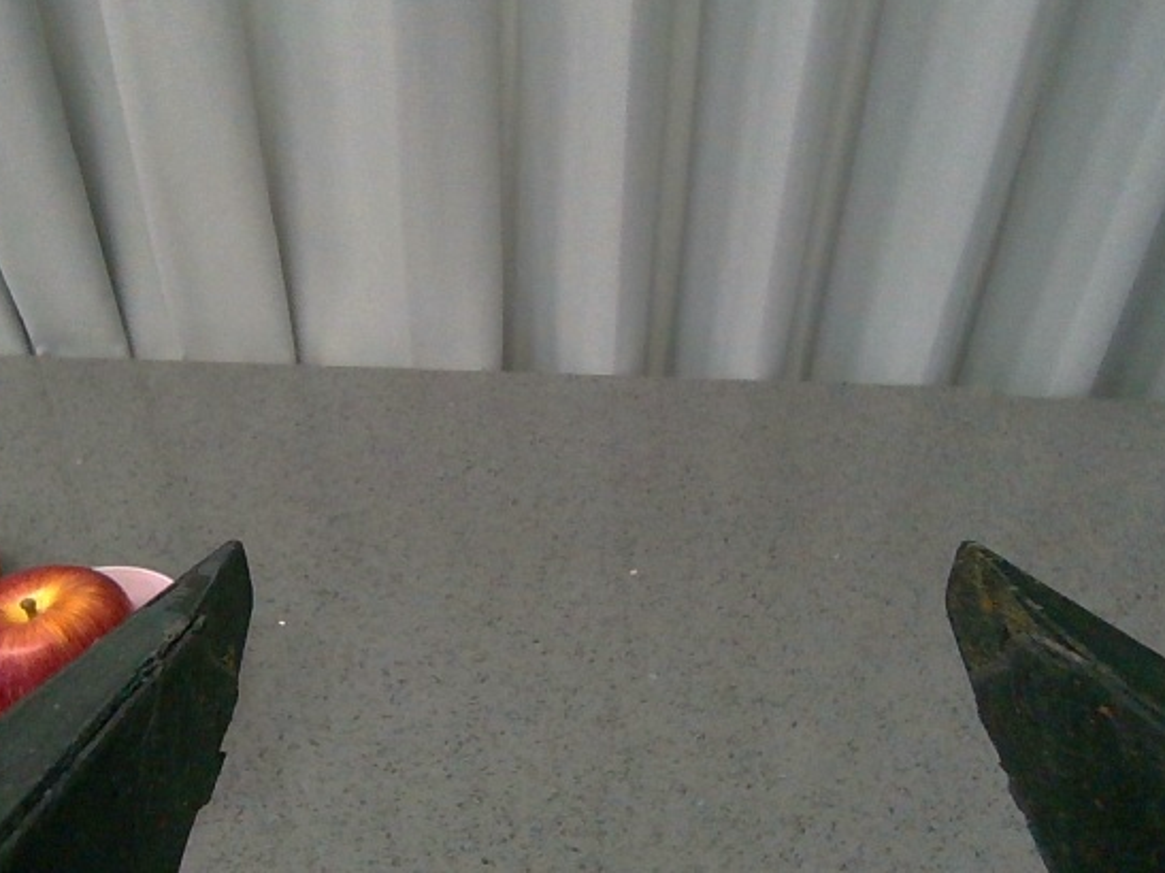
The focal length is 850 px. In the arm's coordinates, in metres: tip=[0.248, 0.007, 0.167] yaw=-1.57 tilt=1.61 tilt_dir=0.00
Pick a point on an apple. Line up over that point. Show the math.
Apple: at (37, 616)
Spot straight below the gripper: below the image
Error right in the image ≈ -0.221 m
Error up in the image ≈ 0.196 m
Image right, in the arm's axes = (cos(yaw), sin(yaw)) = (cos(-1.57), sin(-1.57)) = (0.001, -1.000)
Image up, in the arm's axes = (-sin(yaw), cos(yaw)) = (1.000, 0.001)
Move = error right × image right + error up × image up = -0.221 × (0.001, -1.000) + 0.196 × (1.000, 0.001) = (0.196, 0.221) m
Goal = tip + move = (0.248, 0.007) + (0.196, 0.221) = (0.444, 0.228) m
Distance to move = √(0.196² + 0.221²) = 0.295 m
Lined up before moving (within 0.02 m)? 0.295 ≥ 0.02, so no
